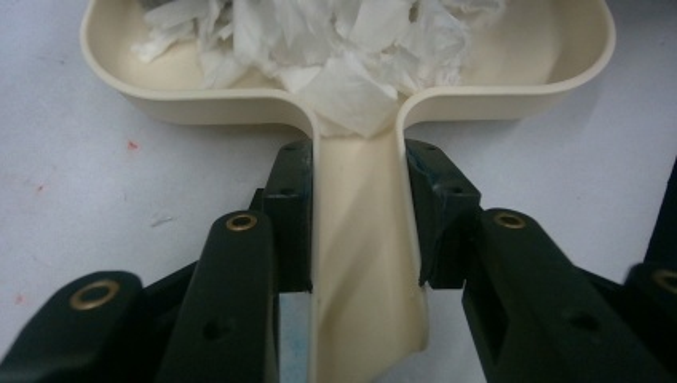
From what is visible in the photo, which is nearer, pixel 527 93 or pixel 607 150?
pixel 527 93

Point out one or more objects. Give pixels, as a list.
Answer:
- cream dustpan (160, 88)

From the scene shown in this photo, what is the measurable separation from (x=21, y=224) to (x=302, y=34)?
0.116 meters

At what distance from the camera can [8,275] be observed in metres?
0.114

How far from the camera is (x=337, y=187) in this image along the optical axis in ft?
0.336

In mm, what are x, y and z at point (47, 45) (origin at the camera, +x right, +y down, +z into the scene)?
(-116, -58, 137)

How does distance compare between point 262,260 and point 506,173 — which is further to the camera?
point 506,173

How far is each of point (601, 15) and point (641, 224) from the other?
0.251 ft

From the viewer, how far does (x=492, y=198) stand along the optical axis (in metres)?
0.128

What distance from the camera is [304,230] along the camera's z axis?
0.075 metres

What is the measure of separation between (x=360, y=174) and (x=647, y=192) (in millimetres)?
115

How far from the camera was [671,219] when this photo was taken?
0.128 metres

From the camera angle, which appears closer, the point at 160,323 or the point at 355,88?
the point at 160,323

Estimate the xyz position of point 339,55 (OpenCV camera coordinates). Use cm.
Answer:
(0.0, -4.1, 10.4)

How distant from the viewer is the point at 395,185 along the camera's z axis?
9.8cm

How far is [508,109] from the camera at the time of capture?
0.102 meters

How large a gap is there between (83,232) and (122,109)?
0.047 m

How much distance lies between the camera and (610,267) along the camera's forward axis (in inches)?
4.84
